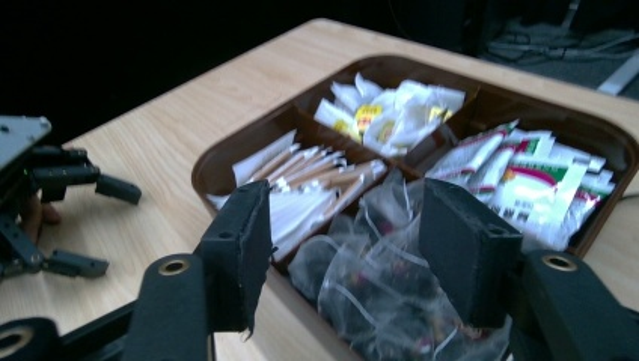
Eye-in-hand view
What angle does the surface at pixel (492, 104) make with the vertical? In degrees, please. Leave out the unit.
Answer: 8
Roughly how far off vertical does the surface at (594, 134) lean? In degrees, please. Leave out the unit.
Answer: 5
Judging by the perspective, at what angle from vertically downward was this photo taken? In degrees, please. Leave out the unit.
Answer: 44
